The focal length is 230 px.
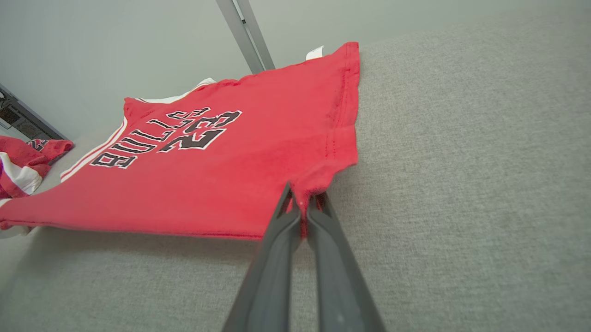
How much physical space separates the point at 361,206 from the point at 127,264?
20.4 cm

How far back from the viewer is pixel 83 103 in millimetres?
862

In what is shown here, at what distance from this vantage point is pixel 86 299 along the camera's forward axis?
18.9cm

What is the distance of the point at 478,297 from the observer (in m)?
0.109

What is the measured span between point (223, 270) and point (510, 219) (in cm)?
18.2

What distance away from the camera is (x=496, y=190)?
0.449 ft

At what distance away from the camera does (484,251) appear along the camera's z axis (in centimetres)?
12.0

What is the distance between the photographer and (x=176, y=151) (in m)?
0.246

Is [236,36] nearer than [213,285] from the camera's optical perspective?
No

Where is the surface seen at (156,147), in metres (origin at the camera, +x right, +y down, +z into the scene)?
(-0.165, -0.021, 0.270)

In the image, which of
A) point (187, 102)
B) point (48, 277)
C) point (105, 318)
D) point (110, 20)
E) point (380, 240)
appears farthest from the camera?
point (110, 20)

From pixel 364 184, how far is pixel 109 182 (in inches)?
9.89

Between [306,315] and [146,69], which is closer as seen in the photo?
[306,315]

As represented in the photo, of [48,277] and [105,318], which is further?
[48,277]

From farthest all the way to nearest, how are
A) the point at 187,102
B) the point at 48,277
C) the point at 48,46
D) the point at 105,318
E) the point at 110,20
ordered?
the point at 48,46 → the point at 110,20 → the point at 187,102 → the point at 48,277 → the point at 105,318

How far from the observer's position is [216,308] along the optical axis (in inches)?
5.82

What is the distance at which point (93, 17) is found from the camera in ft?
2.073

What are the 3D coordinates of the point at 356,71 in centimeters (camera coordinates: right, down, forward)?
(7.1, -10.9, 26.5)

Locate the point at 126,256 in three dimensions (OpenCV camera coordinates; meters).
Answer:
(-0.152, 0.083, 0.201)

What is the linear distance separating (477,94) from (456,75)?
36mm

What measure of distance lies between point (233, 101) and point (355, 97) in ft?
0.542

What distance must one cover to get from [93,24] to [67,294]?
0.802 metres

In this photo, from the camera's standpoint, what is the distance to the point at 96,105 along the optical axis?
86.6 centimetres
